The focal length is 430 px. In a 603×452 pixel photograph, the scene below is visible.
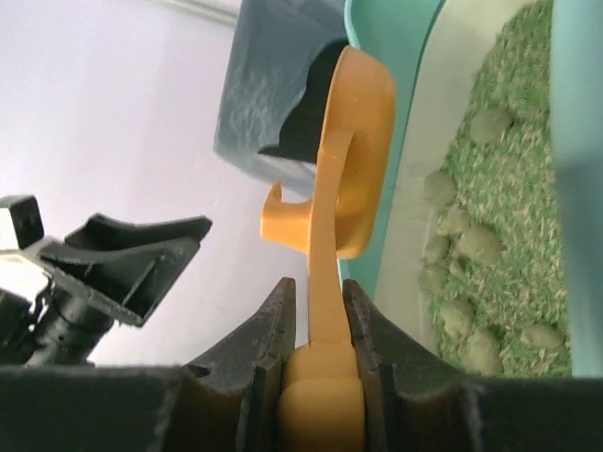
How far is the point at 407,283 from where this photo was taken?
0.414 metres

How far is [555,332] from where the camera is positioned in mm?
277

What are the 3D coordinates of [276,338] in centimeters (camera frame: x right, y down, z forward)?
(-0.5, 2.4, 9.1)

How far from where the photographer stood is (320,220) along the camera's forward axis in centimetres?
14.4

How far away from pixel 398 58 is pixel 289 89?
0.361 feet

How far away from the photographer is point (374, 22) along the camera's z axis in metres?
0.383

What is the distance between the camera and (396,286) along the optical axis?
41.0 centimetres

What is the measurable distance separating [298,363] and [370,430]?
0.024 meters

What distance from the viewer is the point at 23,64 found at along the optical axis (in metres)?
0.857

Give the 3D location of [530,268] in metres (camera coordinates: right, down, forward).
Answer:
(0.171, 0.032, 0.309)

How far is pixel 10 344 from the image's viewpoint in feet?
1.277

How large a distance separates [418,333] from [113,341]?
2.248 feet

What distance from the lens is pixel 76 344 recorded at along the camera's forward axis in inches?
15.95

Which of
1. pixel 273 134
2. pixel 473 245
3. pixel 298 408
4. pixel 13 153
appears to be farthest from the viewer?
pixel 13 153

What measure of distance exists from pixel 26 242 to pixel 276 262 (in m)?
0.605

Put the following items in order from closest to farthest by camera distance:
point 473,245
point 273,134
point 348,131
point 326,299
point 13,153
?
point 326,299 < point 348,131 < point 473,245 < point 273,134 < point 13,153

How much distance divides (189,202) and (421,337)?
0.634 m

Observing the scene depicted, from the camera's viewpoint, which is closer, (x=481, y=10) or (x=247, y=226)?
(x=481, y=10)

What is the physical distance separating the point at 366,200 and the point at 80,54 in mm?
902

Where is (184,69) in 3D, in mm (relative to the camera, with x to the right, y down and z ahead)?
(-245, -328, 922)

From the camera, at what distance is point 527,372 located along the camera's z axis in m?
0.288

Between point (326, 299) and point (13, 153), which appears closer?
point (326, 299)

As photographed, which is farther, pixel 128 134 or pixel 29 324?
pixel 128 134
